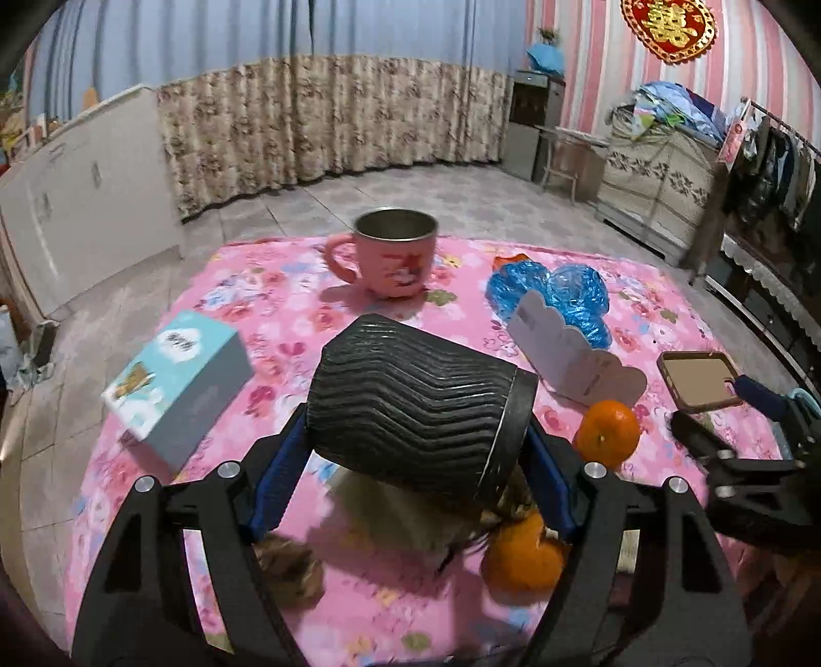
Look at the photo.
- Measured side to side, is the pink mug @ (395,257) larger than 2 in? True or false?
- true
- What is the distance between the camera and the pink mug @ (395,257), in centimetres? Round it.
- about 26 cm
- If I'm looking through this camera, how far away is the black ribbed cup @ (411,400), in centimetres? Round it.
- about 10 cm
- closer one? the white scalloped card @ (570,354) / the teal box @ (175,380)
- the teal box
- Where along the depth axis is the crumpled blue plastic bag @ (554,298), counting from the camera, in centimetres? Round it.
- about 25 cm
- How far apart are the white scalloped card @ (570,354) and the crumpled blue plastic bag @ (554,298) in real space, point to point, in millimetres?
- about 62 mm
